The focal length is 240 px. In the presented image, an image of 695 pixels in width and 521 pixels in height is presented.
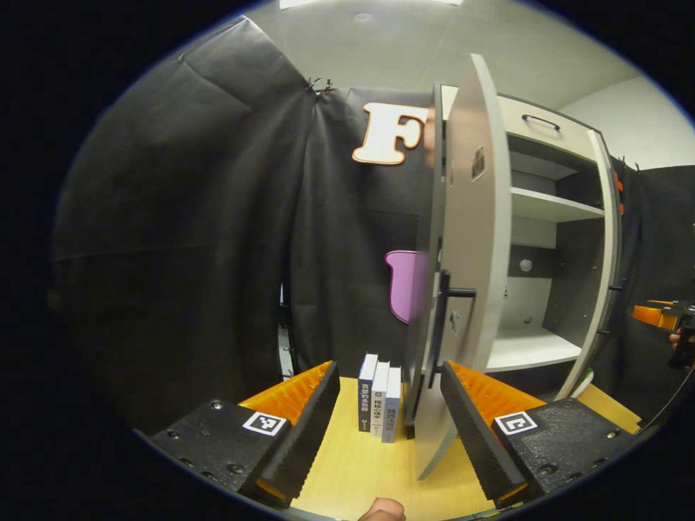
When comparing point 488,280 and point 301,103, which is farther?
point 301,103

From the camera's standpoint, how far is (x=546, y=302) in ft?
1.864

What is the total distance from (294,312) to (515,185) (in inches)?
34.92

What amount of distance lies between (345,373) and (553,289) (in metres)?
0.851

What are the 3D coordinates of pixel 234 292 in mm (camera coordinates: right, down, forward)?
(-270, 83, 499)

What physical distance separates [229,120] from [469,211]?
54.5 cm

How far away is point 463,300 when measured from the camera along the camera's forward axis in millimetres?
212

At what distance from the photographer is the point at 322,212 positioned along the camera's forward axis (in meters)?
0.750

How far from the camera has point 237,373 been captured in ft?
1.556

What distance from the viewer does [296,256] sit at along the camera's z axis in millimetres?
736

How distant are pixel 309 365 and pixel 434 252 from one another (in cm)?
67.0

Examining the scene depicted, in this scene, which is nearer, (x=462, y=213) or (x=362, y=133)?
(x=462, y=213)

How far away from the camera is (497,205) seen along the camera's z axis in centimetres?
14.4

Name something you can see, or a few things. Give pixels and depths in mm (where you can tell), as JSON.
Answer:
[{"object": "wooden table", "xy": [363, 463]}, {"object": "cabinet", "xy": [558, 210], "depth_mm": 397}]

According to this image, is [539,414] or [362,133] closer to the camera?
[539,414]

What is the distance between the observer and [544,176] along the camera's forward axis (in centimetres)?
52.5

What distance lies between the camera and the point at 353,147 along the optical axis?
71.8 centimetres

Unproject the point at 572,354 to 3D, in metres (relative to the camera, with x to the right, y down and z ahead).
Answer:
(0.573, 0.288, 0.339)
